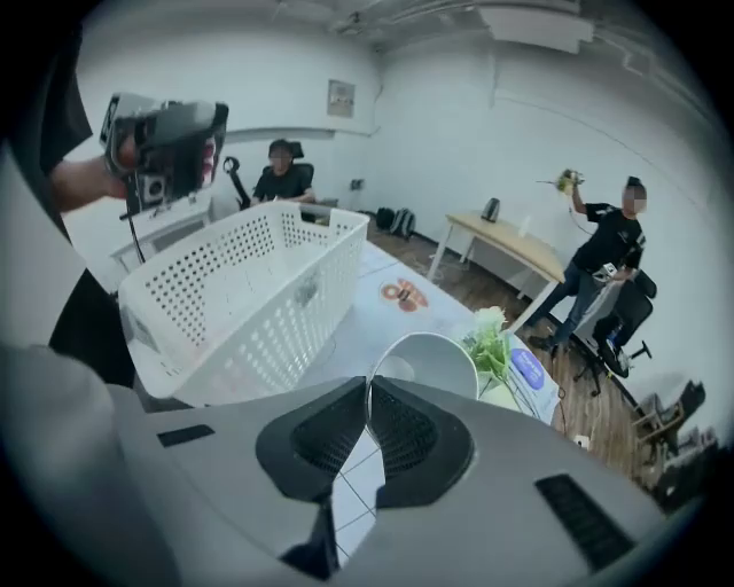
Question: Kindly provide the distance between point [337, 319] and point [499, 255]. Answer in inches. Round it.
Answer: 91 in or so.

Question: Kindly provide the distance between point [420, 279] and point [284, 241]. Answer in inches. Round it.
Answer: 16 in or so.

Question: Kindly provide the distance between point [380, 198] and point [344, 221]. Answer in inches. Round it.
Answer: 115 in or so.

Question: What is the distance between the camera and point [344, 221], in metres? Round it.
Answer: About 0.32 m.

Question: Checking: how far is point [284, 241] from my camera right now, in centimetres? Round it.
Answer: I'd estimate 40 cm.

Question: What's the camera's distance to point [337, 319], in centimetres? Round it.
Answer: 35 cm.

